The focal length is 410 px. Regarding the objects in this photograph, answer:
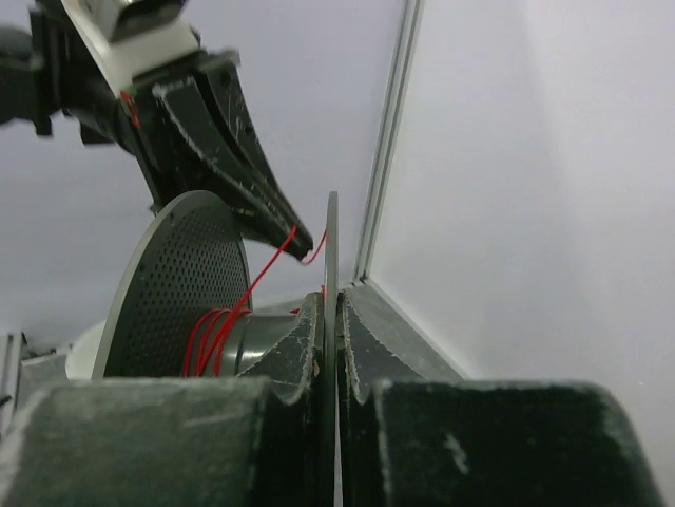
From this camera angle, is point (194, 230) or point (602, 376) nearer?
point (194, 230)

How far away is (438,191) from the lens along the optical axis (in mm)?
817

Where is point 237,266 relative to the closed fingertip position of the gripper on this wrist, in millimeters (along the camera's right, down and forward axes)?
(-53, -11, 82)

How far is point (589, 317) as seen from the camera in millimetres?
592

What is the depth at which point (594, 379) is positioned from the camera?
23.48 inches

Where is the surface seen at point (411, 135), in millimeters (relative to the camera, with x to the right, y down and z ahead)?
(158, -246, 856)

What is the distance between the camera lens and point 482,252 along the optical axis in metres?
0.742

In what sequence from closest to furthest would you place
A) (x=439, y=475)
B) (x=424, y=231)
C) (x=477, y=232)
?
(x=439, y=475)
(x=477, y=232)
(x=424, y=231)

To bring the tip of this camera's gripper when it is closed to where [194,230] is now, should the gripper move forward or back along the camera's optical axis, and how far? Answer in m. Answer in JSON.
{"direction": "forward", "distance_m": 0.032}

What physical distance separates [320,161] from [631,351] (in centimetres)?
62.6

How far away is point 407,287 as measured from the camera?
94.2cm

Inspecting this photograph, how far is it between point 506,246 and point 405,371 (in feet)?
2.208

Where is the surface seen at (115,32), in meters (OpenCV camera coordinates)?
(-0.105, -0.106, 0.194)

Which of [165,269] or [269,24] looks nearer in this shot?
[165,269]

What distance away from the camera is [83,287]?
754 millimetres

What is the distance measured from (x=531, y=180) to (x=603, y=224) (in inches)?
5.04

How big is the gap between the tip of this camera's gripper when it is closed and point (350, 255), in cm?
89.3

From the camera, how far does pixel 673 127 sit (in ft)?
1.566

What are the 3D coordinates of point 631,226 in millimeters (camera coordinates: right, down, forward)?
(382, -36, 527)

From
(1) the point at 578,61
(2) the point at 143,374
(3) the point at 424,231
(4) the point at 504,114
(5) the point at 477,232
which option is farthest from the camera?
(3) the point at 424,231

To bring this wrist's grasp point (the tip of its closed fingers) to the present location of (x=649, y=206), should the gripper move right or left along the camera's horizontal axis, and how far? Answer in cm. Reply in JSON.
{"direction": "right", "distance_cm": 39.2}

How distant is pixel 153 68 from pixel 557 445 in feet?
0.820

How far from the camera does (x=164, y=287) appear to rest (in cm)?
15.6

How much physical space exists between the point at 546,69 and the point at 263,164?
1.752 ft

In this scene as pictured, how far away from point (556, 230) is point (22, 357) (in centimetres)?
90.0

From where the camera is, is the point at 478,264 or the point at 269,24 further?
the point at 478,264

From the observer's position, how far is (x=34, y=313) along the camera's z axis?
0.733 m
